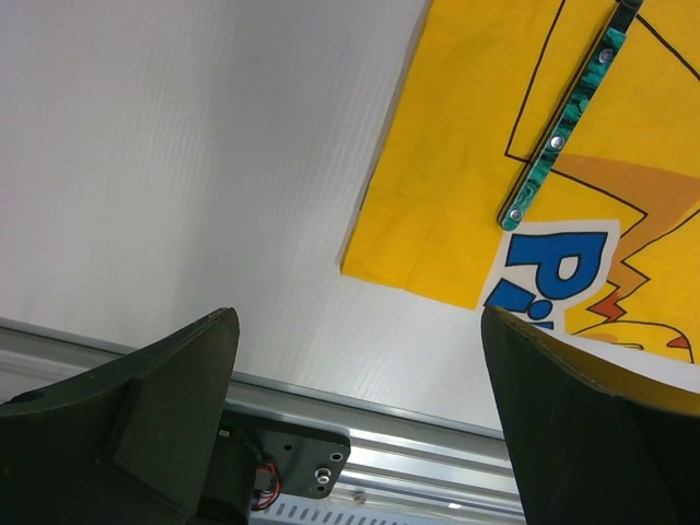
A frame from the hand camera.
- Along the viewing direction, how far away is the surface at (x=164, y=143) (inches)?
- I'd say 9.2 in.
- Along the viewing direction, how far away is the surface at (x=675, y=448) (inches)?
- I'd say 2.3 in.
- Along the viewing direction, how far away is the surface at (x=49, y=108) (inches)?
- I'd say 8.7 in.
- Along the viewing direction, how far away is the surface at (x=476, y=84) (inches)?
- I'd say 9.0 in.
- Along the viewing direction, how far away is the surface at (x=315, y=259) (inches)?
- I'd say 10.7 in.
